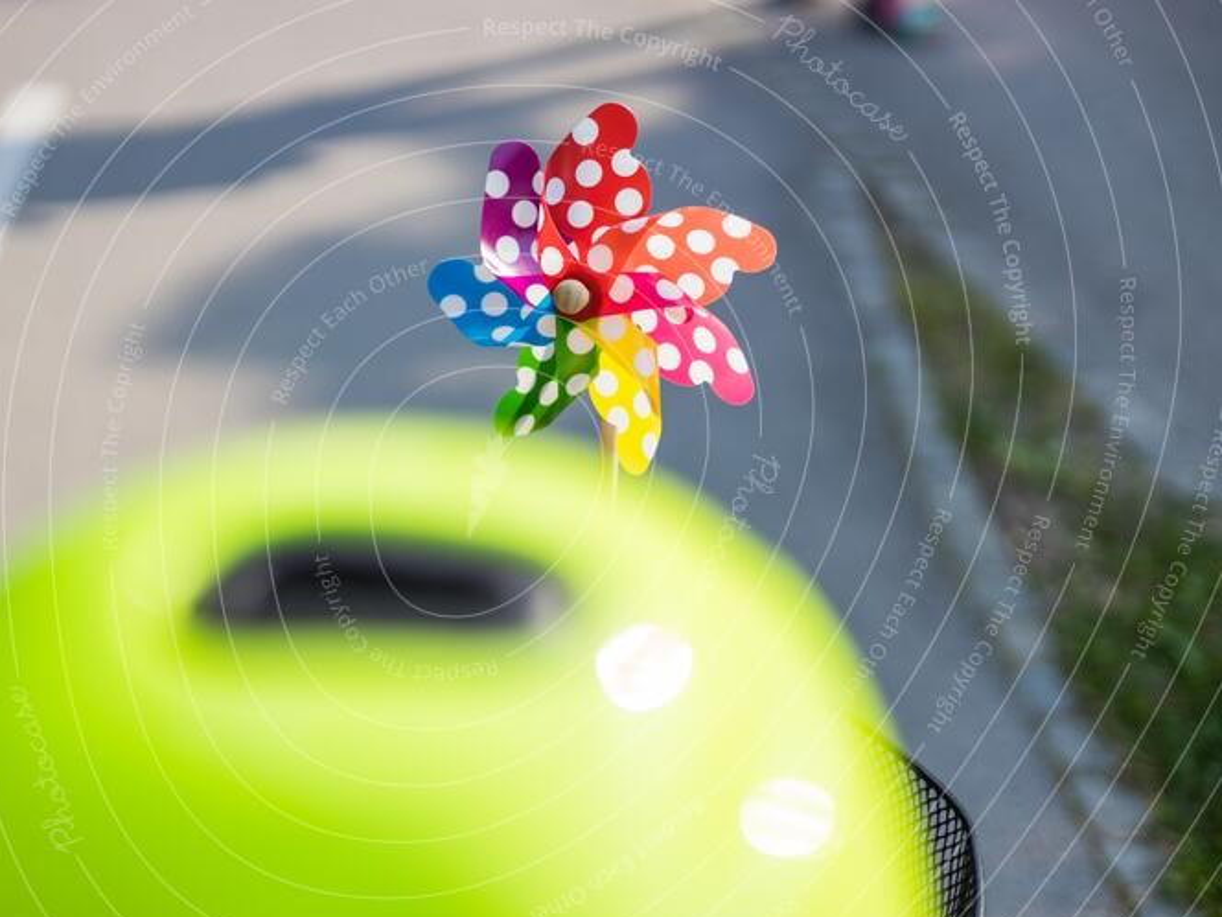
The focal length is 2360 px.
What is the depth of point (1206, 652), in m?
1.08
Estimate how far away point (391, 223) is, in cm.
106.5
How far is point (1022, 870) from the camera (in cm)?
106.7
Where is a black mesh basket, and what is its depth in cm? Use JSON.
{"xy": [945, 862], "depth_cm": 90.0}
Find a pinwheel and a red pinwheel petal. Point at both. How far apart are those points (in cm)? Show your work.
Pinwheel: pixel (599, 284), depth ~ 86.5 cm
Red pinwheel petal: pixel (685, 251), depth ~ 85.7 cm
Offset in the image plane ~ 3.3 cm
Depth offset = 86.5 - 85.7 = 0.8 cm
Total distance = sqrt(offset in the image plane**2 + depth offset**2) = sqrt(3.3**2 + 0.8**2) = 3.4 cm
